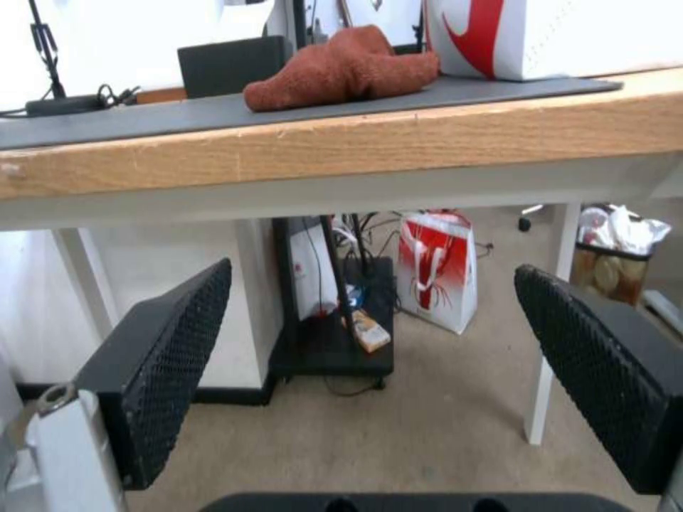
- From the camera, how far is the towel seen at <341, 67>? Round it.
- 10 inches.
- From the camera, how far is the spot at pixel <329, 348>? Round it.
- 49 inches.
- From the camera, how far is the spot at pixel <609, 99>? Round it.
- 7 inches.
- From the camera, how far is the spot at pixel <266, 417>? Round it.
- 45 inches.
